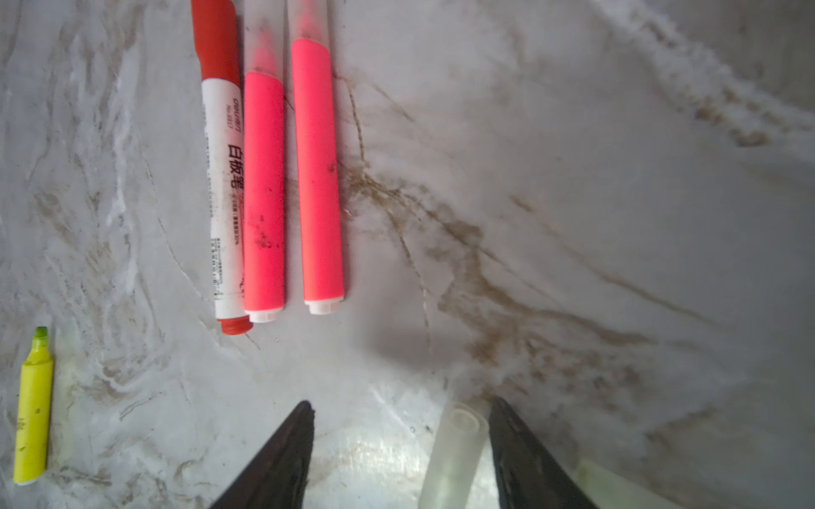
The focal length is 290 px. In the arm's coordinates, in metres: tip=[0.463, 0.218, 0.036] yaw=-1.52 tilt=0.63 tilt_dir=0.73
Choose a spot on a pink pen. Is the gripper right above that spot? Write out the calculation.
Pink pen: pixel (264, 246)
Spot straight below the gripper: (415, 394)
Gap right in the picture ≈ -0.061 m
Gap up in the picture ≈ 0.053 m
Picture right, in the arm's axes = (cos(yaw), sin(yaw)) = (cos(-1.52), sin(-1.52)) = (0.051, -0.999)
Picture up, in the arm's axes = (-sin(yaw), cos(yaw)) = (0.999, 0.051)
Move = gap right · picture right + gap up · picture up = -0.061 · (0.051, -0.999) + 0.053 · (0.999, 0.051) = (0.050, 0.064) m
Goal = tip + move = (0.463, 0.218) + (0.050, 0.064) = (0.513, 0.282) m
Distance to move = √(0.050² + 0.064²) = 0.081 m
Lined up (within 0.02 m)? 0.081 ≥ 0.02, so no
